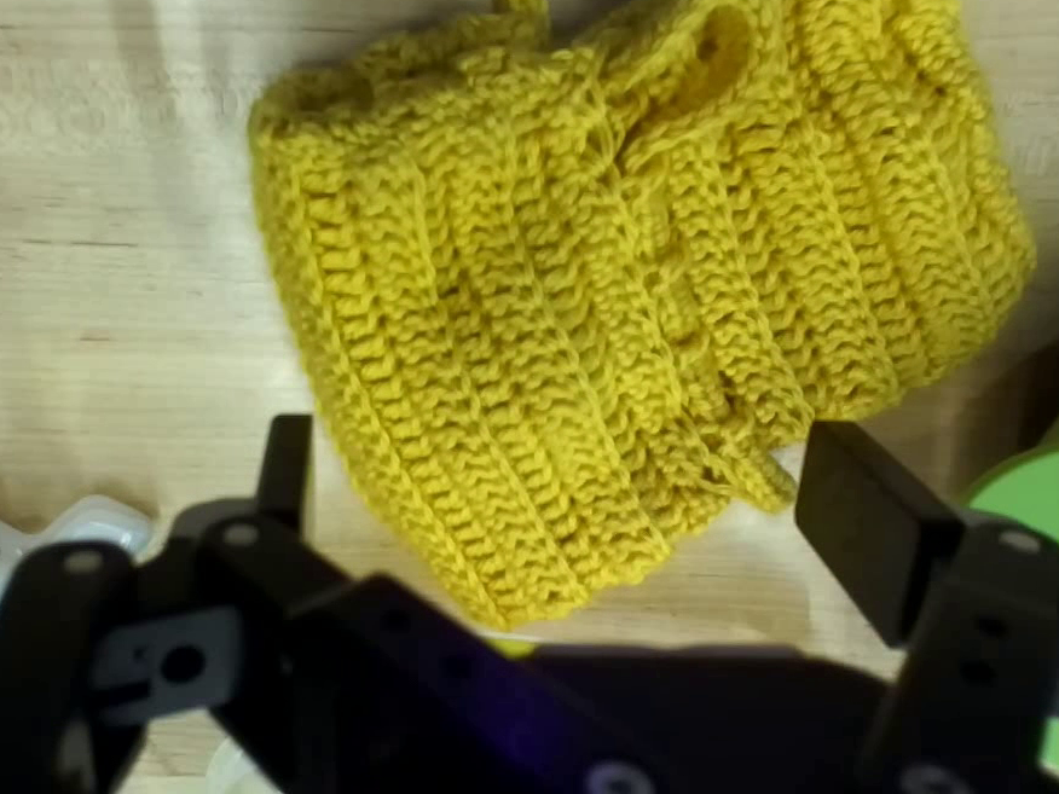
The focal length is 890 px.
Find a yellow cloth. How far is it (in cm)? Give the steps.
Position in the image: (643, 239)
Edge pixels: (310, 379), (972, 63)
Size in the image = √((972 − 310)² + (379 − 63)²) = 734 px
Real size ≈ 19.2 cm
Distance = focal length × real size / size in the image = 890 × 19.2 / 734 = 23.3 cm
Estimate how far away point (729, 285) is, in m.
0.247
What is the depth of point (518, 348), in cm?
23.4
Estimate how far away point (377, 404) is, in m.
0.243
